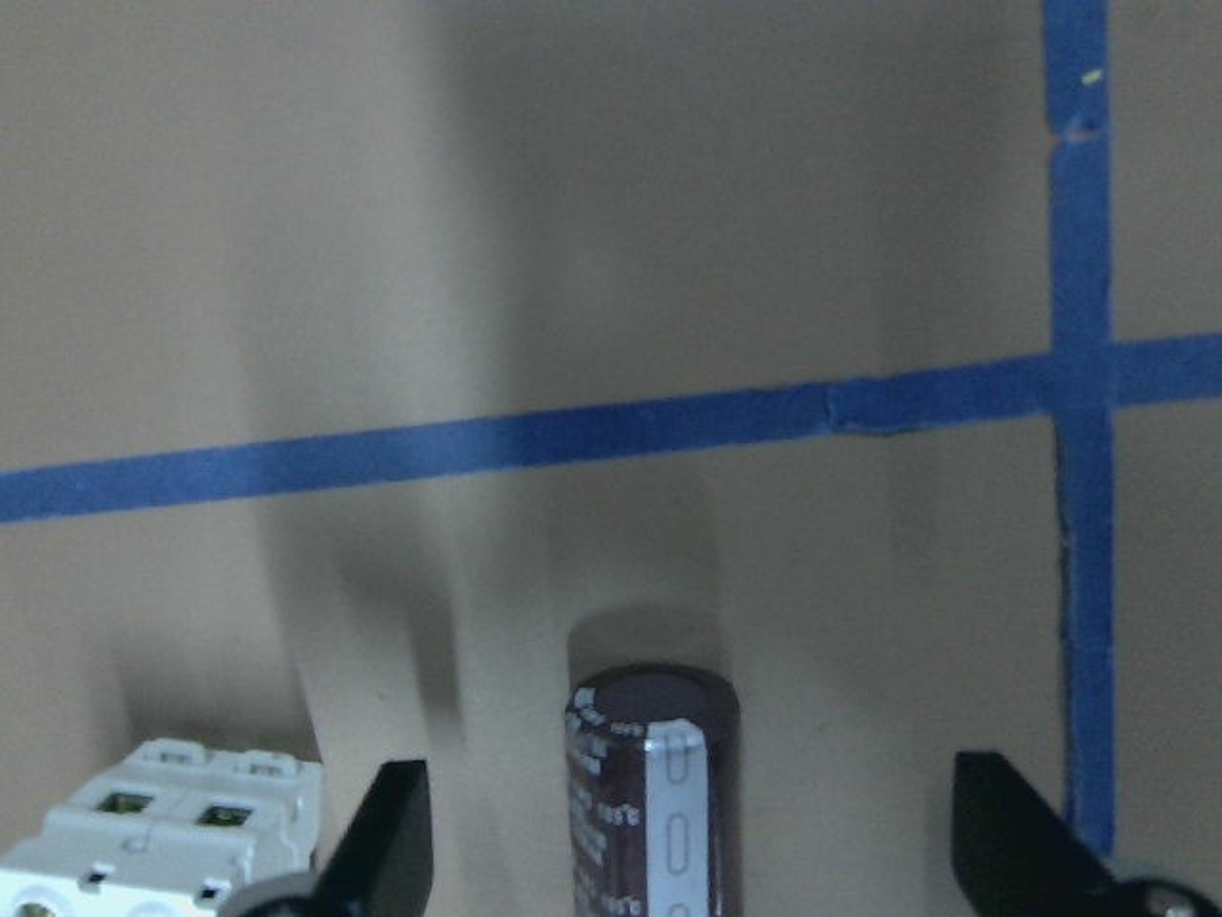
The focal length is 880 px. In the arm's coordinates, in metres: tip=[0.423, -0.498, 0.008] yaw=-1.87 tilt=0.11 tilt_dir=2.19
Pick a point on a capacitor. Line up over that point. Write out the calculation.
Capacitor: at (650, 784)
Spot straight below the gripper: (684, 778)
Gap right in the image ≈ -0.005 m
Gap up in the image ≈ 0.011 m
Image right, in the arm's axes = (cos(yaw), sin(yaw)) = (cos(-1.87), sin(-1.87)) = (-0.295, -0.956)
Image up, in the arm's axes = (-sin(yaw), cos(yaw)) = (0.956, -0.295)
Move = gap right × image right + gap up × image up = -0.005 × (-0.295, -0.956) + 0.011 × (0.956, -0.295) = (0.012, 0.002) m
Target = tip + move = (0.423, -0.498) + (0.012, 0.002) = (0.435, -0.496) m
Length of the move = √(0.012² + 0.002²) = 0.012 m
Lined up before the move (within 0.02 m)? 0.012 < 0.02, so yes
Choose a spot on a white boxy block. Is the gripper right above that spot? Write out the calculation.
White boxy block: at (155, 831)
Spot straight below the gripper: (684, 778)
Gap right in the image ≈ -0.087 m
Gap up in the image ≈ 0.000 m
Image right, in the arm's axes = (cos(yaw), sin(yaw)) = (cos(-1.87), sin(-1.87)) = (-0.295, -0.956)
Image up, in the arm's axes = (-sin(yaw), cos(yaw)) = (0.956, -0.295)
Move = gap right × image right + gap up × image up = -0.087 × (-0.295, -0.956) + 0.000 × (0.956, -0.295) = (0.026, 0.083) m
Target = tip + move = (0.423, -0.498) + (0.026, 0.083) = (0.449, -0.415) m
Length of the move = √(0.026² + 0.083²) = 0.087 m
Lined up (within 0.02 m)? 0.087 ≥ 0.02, so no
